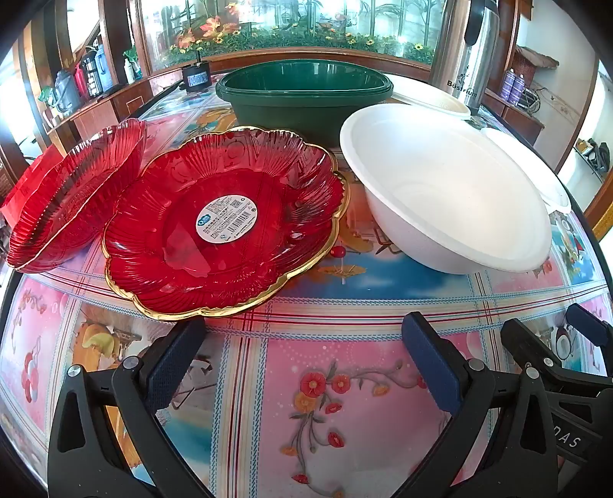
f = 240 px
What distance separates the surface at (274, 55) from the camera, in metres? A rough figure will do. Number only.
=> 0.82
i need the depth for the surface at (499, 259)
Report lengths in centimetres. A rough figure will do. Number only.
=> 6
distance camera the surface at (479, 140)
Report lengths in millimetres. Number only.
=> 136
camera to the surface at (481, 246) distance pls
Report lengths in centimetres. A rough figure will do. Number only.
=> 13
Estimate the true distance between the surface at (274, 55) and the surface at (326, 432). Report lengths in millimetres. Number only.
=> 1249
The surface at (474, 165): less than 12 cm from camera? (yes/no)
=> no
